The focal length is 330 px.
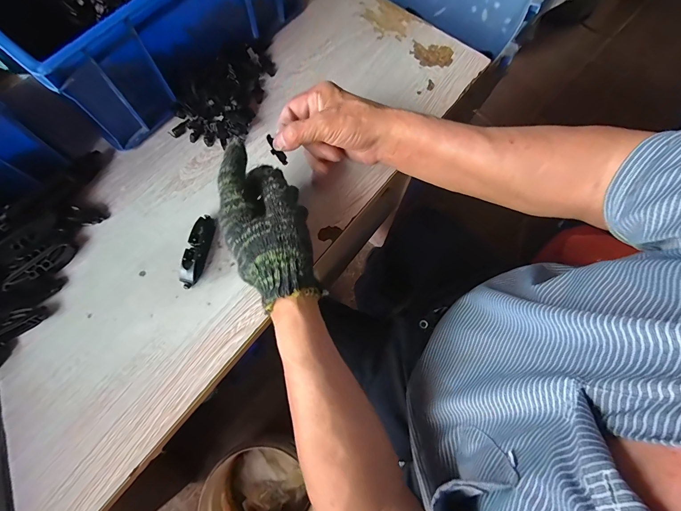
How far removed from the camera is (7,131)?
318 mm

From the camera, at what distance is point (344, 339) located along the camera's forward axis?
1.791 feet

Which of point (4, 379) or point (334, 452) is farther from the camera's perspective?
point (4, 379)

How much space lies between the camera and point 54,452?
0.31 m

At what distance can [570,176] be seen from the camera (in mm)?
302

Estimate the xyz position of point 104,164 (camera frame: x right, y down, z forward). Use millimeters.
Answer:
(-292, -113, 411)

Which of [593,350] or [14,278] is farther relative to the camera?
[14,278]

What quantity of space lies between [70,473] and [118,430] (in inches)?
1.90

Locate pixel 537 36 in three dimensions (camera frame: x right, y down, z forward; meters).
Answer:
(0.918, -1.019, 1.544)

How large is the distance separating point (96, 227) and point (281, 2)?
370 millimetres

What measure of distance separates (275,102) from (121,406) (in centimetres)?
39.1

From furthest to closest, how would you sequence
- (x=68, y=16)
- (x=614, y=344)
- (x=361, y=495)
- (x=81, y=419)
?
(x=68, y=16) > (x=81, y=419) > (x=361, y=495) > (x=614, y=344)

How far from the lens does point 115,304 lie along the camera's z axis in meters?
0.36

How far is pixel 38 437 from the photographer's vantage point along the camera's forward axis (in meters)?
0.31

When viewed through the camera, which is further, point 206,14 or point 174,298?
point 206,14

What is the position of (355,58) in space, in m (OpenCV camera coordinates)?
(0.021, -0.275, 0.461)

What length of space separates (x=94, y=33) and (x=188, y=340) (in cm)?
30.5

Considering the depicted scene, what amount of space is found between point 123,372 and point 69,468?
0.09 m

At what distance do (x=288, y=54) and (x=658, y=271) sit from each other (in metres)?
0.47

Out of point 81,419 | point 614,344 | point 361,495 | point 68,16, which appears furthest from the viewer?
point 68,16

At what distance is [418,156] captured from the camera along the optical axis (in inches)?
13.45

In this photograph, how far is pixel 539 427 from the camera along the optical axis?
23.9cm

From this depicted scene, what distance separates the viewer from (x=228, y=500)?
863 mm
